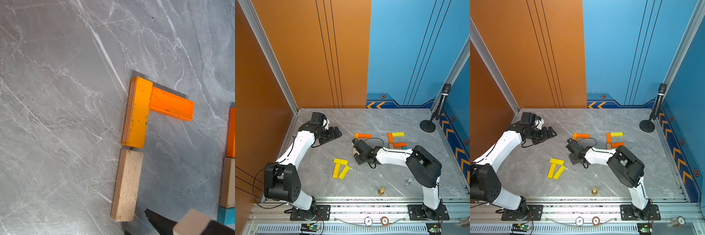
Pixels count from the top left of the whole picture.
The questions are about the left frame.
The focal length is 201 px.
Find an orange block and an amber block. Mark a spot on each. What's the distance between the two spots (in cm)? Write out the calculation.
Orange block: pixel (172, 106), depth ≈ 29.5 cm
Amber block: pixel (137, 112), depth ≈ 26.6 cm
Gap in the image plane ≈ 5.7 cm
Depth gap = 29.5 - 26.6 = 2.9 cm
Distance = sqrt(gap in the image plane^2 + depth gap^2) = sqrt(5.7^2 + 2.9^2) = 6.4 cm
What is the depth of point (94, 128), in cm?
25.3
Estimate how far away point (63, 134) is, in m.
0.235
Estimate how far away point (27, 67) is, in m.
0.211
